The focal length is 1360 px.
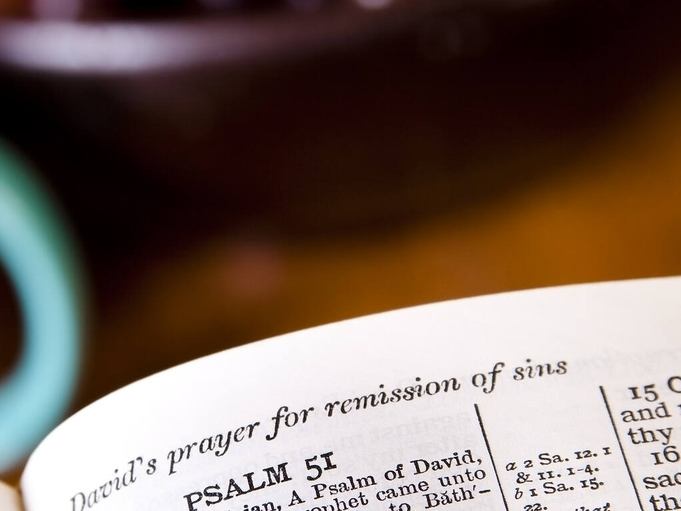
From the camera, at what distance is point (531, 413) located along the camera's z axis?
0.23 meters

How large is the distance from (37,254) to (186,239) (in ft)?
0.36

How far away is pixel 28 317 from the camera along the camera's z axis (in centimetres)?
34

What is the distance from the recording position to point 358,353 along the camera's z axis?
24 centimetres

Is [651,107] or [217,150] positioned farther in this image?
[651,107]

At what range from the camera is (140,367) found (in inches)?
15.8

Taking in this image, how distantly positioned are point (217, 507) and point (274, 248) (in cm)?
21

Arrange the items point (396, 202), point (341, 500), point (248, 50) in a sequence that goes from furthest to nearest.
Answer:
point (396, 202) → point (248, 50) → point (341, 500)

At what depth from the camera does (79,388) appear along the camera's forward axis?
15.0 inches

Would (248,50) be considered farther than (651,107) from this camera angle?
No

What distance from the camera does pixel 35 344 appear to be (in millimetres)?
335

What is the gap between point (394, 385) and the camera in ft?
0.77

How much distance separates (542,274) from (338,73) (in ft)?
0.36

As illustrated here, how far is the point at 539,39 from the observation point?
1.21 ft

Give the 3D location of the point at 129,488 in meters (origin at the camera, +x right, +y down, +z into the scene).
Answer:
(-0.04, 0.04, 0.23)

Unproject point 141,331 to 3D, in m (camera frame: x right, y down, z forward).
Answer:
(-0.06, 0.02, 0.41)

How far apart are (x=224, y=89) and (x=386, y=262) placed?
99 millimetres

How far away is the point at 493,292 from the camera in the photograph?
0.25 m

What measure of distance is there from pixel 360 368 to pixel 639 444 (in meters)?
0.05

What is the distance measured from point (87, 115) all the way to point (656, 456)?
191mm

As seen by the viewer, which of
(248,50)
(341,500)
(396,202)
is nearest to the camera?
(341,500)

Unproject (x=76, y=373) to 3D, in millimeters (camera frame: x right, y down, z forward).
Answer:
(-67, 30, 338)
